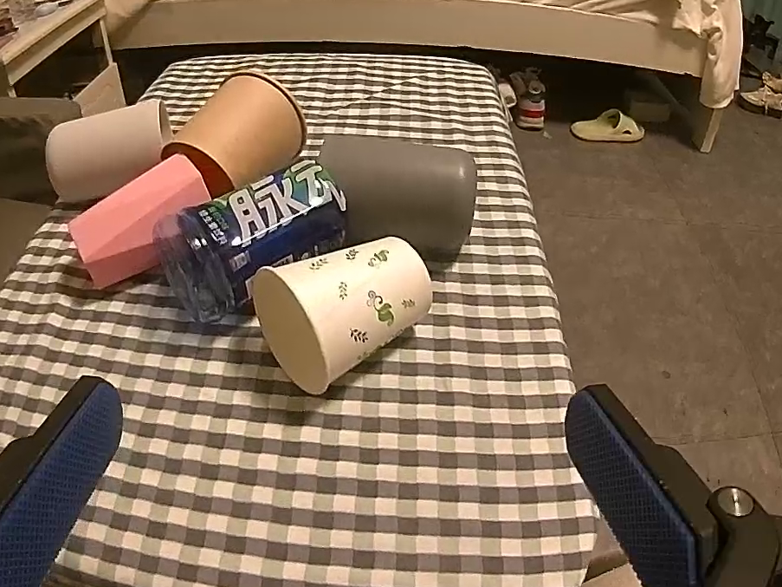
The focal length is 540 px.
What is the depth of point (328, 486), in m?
0.243
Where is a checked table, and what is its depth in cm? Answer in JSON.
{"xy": [312, 479], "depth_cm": 24.6}
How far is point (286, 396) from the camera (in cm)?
28.4
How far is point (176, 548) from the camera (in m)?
0.215
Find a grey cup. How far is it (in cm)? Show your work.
Location: (406, 193)
Edges: (342, 190), (475, 209)
Size in pixels = sqrt((475 - 342)^2 + (209 - 190)^2) = 134 px
True size ≈ 8.5 cm
Distance from the camera = focal length * true size / size in pixels = 540 * 8.5 / 134 = 34.3 cm
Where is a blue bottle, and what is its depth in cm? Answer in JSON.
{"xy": [260, 232], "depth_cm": 30.1}
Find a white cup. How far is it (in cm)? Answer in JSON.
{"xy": [100, 159], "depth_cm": 38.5}
